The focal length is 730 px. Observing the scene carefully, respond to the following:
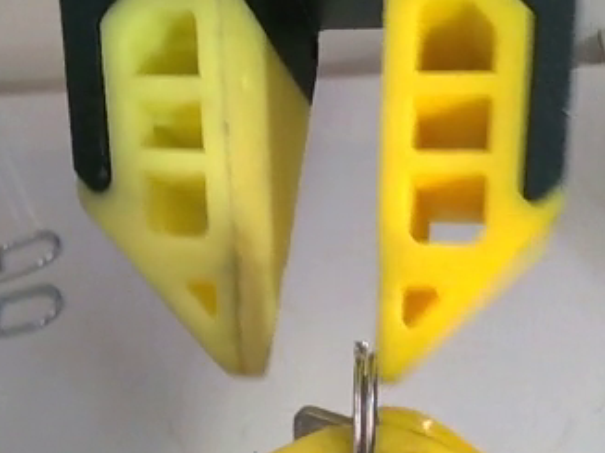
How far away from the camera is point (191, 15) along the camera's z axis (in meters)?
0.105

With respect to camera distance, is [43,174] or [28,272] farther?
[43,174]

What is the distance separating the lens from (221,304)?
0.111 metres

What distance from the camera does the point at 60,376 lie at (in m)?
0.441

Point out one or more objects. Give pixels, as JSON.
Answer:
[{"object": "keyring", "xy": [363, 394]}]

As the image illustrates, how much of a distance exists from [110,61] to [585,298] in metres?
0.365

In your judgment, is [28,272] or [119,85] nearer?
[119,85]

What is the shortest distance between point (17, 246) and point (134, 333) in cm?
15.6

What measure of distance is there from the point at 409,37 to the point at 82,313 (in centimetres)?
42.6

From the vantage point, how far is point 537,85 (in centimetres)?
9.4

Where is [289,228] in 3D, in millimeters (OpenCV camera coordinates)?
(-2, 0, 138)

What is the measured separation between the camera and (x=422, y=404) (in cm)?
37.4

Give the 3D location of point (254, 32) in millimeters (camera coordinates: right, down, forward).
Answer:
(-8, -32, 118)

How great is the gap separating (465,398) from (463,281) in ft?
0.949

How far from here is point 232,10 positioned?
0.108 metres

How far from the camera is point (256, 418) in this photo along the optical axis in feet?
1.273

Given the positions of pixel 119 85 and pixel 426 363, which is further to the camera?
pixel 426 363

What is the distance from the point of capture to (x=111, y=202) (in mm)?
111
